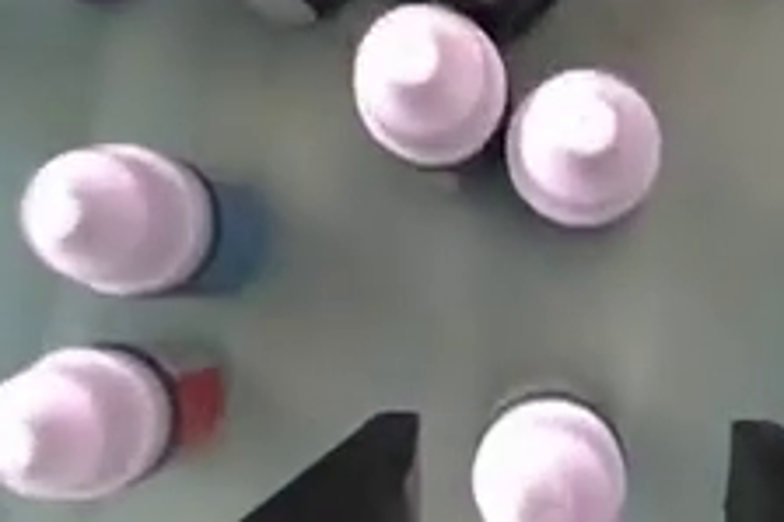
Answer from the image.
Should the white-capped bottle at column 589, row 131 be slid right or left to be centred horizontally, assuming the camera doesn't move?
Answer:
left
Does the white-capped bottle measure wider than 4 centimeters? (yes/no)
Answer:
no
